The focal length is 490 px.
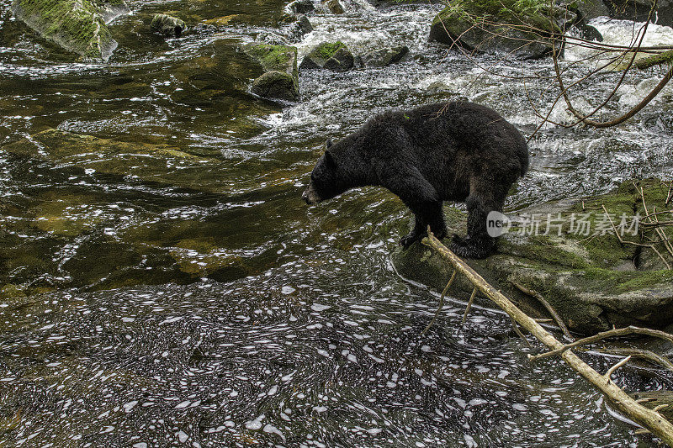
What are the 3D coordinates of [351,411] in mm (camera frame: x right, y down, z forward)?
(107, 1366, 3604)

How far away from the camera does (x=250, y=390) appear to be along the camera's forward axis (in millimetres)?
3848

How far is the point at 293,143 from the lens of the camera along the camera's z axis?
9.39 m

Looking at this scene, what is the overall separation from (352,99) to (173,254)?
673 centimetres

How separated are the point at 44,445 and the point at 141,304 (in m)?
1.80

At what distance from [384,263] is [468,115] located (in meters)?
1.87

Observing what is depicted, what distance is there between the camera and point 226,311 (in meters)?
4.88

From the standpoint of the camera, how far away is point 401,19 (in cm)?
1756

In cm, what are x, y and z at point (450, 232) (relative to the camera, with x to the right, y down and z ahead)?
(130, 10, 565)

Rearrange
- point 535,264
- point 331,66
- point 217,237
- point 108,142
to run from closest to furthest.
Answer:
1. point 535,264
2. point 217,237
3. point 108,142
4. point 331,66

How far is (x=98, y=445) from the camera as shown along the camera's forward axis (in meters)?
3.37

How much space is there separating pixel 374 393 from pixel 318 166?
285cm

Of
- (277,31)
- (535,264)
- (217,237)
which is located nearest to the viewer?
(535,264)

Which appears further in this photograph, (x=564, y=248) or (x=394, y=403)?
(x=564, y=248)

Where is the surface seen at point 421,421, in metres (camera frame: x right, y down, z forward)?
(0.60, 1.39, 3.49)

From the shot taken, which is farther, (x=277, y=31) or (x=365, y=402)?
(x=277, y=31)

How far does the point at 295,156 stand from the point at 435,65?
614cm

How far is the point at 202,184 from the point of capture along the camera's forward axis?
7.83 metres

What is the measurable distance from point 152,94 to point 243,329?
8.73 m

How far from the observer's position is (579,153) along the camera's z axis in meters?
8.18

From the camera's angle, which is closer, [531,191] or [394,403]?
[394,403]

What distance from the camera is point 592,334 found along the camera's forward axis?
416 centimetres

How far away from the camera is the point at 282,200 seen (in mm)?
7312
